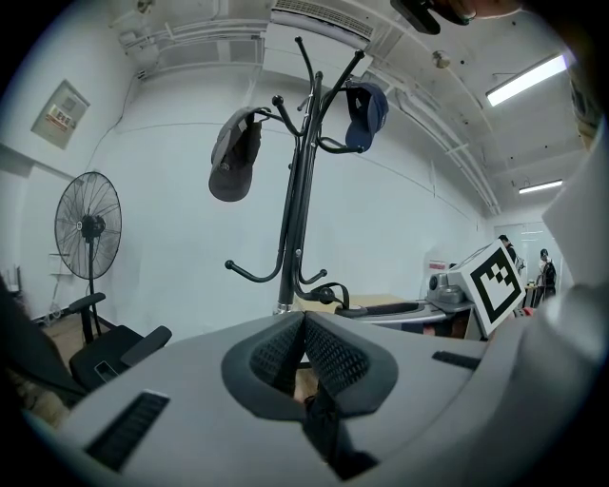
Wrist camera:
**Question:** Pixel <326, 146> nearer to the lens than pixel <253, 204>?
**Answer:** yes

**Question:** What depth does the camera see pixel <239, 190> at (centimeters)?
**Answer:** 36.7

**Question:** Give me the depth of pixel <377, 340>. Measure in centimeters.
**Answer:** 6.0

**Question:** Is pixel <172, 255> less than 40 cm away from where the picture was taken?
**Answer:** no

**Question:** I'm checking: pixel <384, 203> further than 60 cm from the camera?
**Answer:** yes

